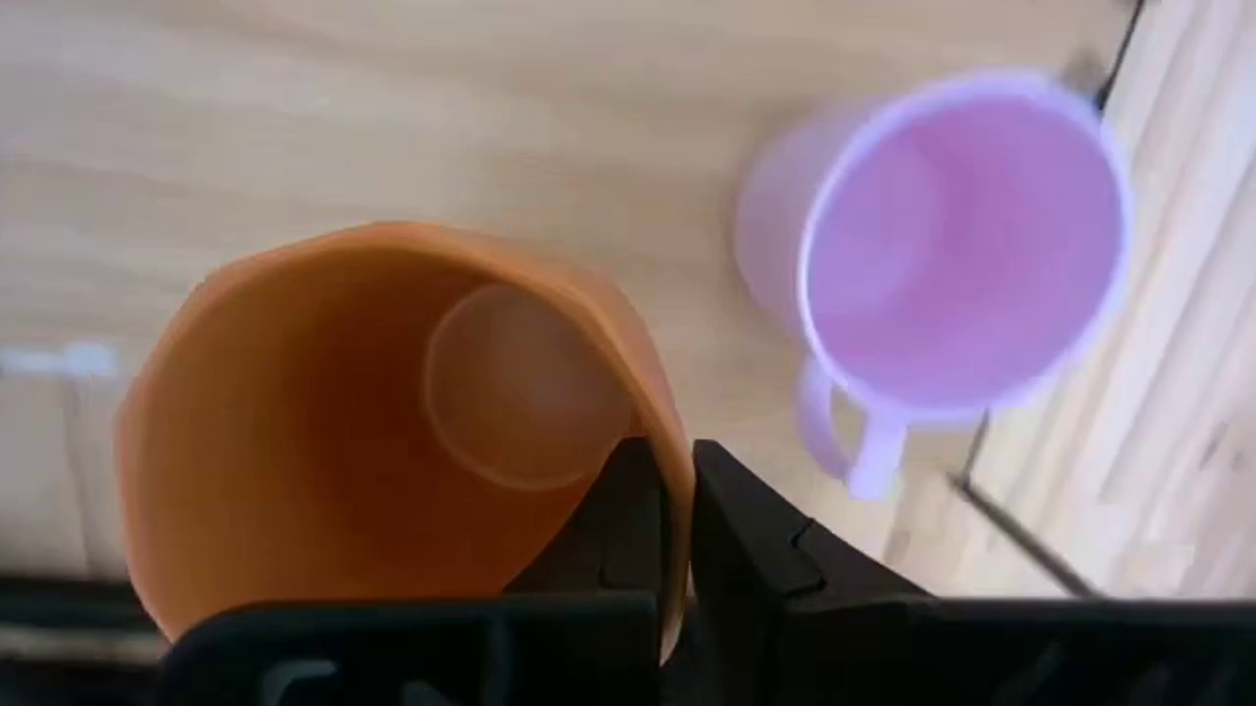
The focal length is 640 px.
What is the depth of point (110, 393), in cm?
25.3
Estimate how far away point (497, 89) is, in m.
0.22
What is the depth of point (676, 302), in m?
0.25
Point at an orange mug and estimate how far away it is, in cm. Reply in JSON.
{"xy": [399, 381], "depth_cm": 15.5}
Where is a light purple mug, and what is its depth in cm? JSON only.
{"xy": [931, 236], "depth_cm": 23.8}
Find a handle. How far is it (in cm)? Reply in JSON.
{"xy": [870, 473], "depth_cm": 19.4}
